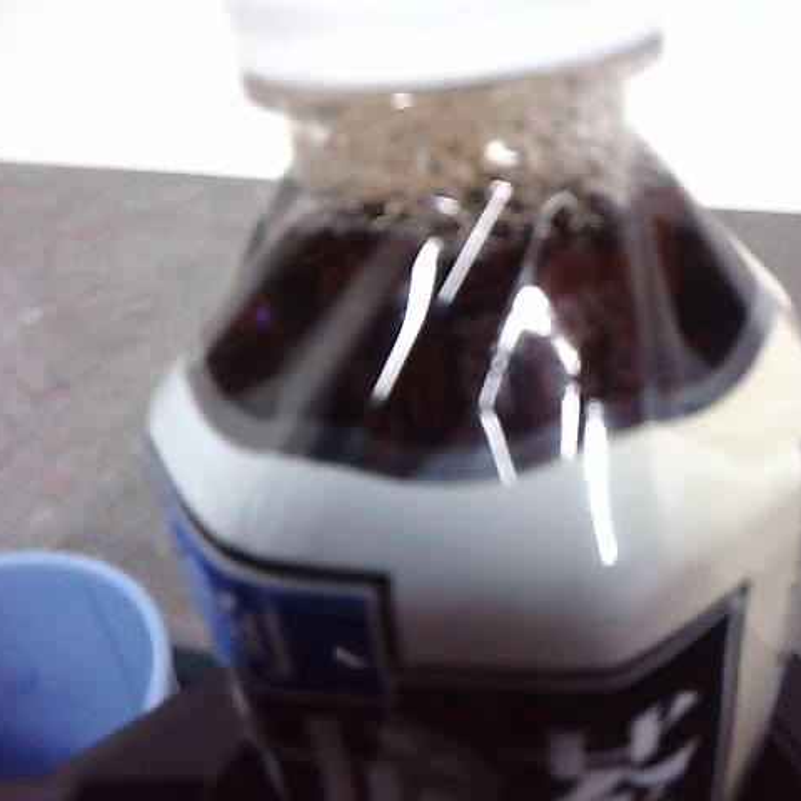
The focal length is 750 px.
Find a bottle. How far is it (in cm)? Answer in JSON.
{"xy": [491, 441], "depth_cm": 15.8}
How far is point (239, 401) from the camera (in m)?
0.203
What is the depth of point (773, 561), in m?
0.202
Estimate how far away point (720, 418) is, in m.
0.227
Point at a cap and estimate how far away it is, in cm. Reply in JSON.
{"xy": [394, 45], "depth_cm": 36.5}
